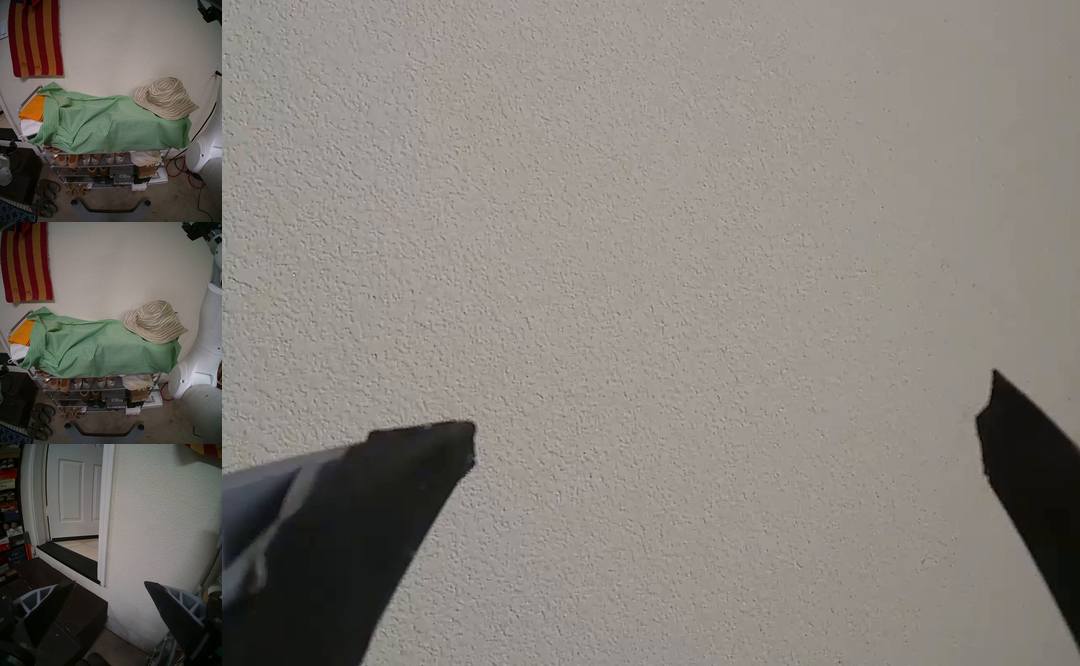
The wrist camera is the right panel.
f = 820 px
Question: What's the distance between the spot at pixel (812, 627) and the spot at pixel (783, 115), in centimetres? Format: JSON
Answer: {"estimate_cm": 40.9}

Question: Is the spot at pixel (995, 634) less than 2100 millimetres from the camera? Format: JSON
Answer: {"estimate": true}

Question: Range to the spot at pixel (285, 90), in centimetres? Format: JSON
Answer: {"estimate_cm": 40.3}

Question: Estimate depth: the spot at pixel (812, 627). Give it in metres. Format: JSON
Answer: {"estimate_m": 0.657}

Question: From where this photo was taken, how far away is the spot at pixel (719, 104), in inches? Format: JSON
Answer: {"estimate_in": 22.6}

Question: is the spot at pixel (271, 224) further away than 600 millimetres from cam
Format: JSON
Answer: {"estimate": false}

